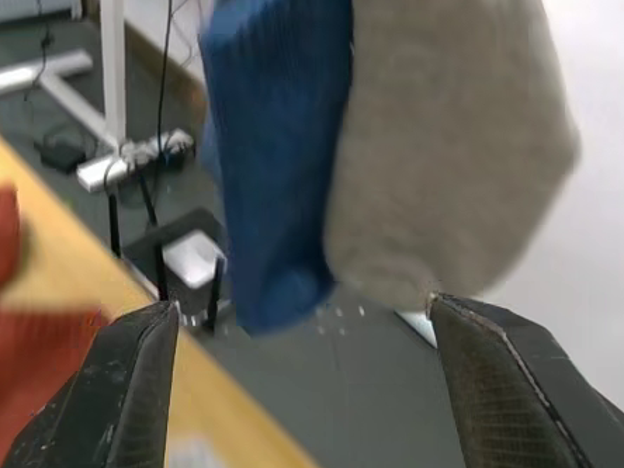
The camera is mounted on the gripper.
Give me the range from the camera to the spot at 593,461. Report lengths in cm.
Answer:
6.1
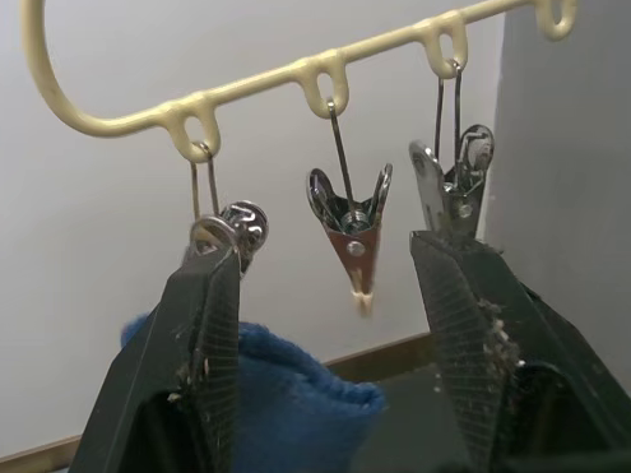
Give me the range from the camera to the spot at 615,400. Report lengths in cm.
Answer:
6.4
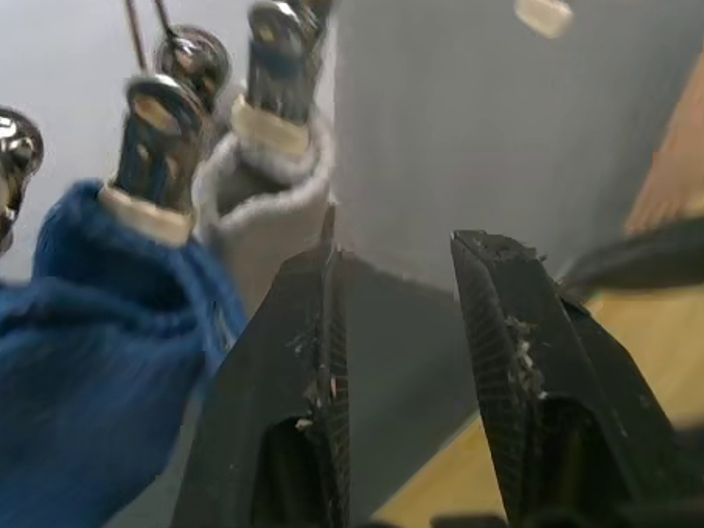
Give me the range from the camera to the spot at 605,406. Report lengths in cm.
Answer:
6.4
